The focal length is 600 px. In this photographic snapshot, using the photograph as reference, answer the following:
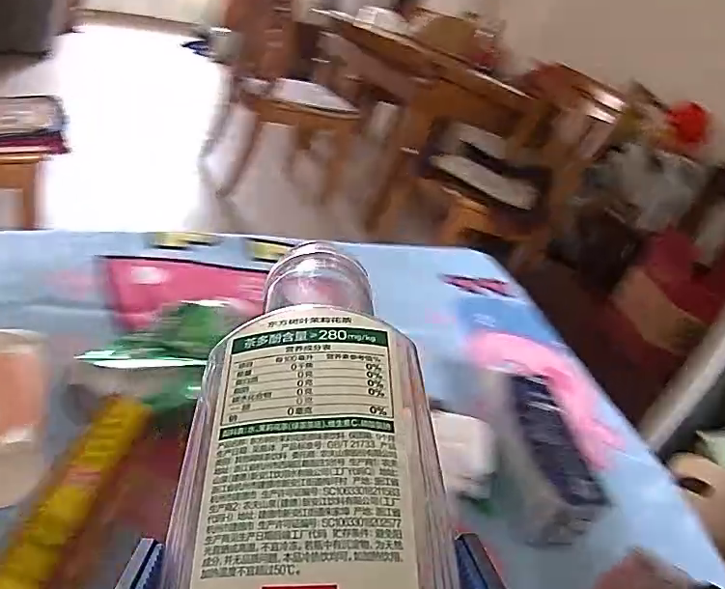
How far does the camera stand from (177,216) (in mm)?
2105

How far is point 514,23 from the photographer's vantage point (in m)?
3.017

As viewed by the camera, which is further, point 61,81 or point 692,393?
point 61,81

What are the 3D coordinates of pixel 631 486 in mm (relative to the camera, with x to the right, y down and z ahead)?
(240, 156, 464)

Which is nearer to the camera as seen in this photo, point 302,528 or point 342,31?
point 302,528

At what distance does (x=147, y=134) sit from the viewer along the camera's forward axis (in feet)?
8.941

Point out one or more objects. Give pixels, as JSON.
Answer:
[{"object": "clear plastic bottle", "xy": [302, 568]}]

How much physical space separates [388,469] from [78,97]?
11.364 ft

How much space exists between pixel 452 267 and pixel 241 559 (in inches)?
23.54

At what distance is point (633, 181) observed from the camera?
2.098m

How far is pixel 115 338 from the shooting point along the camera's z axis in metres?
0.383

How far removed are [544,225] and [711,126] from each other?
0.871m

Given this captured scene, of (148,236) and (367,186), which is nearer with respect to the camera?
(148,236)

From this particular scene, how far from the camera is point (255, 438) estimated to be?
11.6cm

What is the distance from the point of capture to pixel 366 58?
2.589m

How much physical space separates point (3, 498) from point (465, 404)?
34.4cm

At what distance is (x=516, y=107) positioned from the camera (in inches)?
88.75

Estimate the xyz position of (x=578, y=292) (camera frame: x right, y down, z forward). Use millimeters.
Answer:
(678, -27, 1793)
